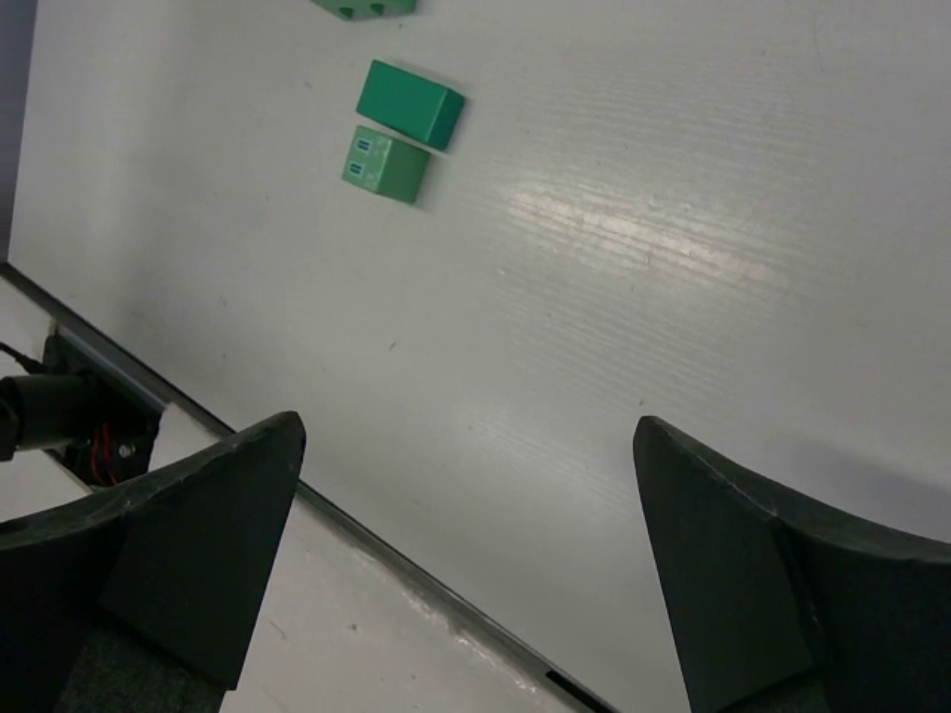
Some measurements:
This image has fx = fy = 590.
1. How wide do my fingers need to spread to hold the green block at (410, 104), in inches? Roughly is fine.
1 inch
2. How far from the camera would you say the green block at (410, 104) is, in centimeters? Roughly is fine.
30 centimeters
